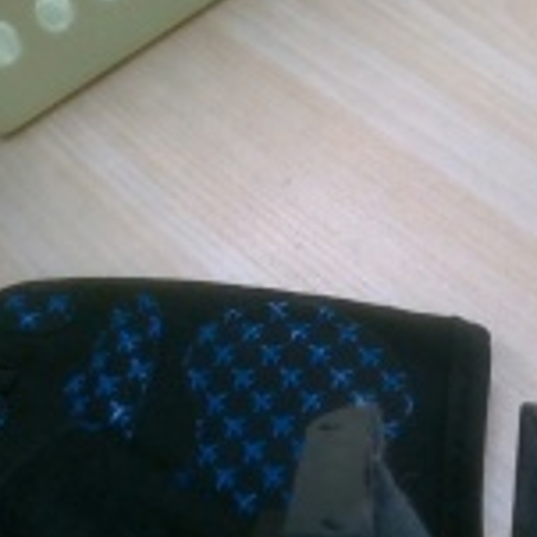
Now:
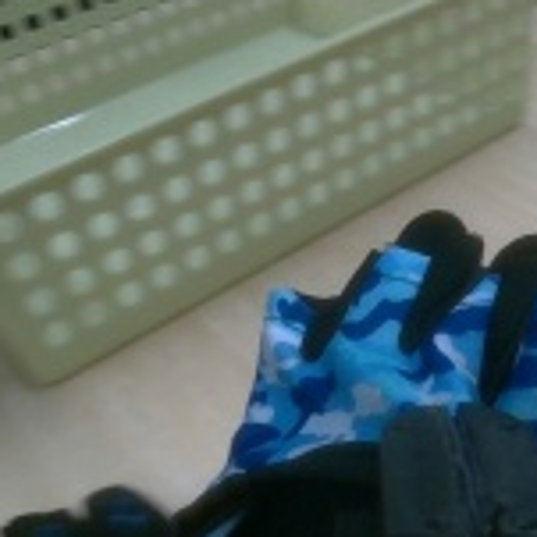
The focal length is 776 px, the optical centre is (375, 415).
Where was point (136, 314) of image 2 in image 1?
[120, 13]
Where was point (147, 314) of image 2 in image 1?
[137, 18]
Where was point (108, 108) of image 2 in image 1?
out of view
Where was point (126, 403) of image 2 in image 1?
[122, 155]
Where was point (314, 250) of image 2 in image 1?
out of view
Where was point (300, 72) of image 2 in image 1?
out of view
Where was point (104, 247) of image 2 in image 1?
out of view
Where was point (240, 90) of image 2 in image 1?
out of view
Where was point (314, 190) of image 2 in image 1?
out of view
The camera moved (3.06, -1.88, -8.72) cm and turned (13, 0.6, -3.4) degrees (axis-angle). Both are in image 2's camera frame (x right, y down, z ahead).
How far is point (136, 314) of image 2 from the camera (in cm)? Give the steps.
In image 1: (120, 13)
Lens distortion: small
Without the rotation = (120, 13) rotated by (-13, -0.6, 3.4) degrees = (151, 202)
Disparity in y = 202 − 314 = -112 px
Pixels from centre = 202 − 415 = -213 px
Depth = (focal length × move down − pixels from centre × move ahead) / disparity = (776 × (-1.88) − (-213) × (-8.72)) / (-112) = (-1458.88 − 1857.36) / (-112) = -3316.24 / (-112) = 29.6 cm
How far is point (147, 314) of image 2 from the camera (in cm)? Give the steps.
In image 1: (137, 18)
Lens distortion: small
Without the rotation = (137, 18) rotated by (-13, -0.6, 3.4) degrees = (166, 207)
Disparity in y = 207 − 314 = -107 px
Pixels from centre = 207 − 415 = -208 px
Depth = (focal length × move down − pixels from centre × move ahead) / disparity = (776 × (-1.88) − (-208) × (-8.72)) / (-107) = (-1458.88 − 1813.76) / (-107) = -3272.64 / (-107) = 30.6 cm
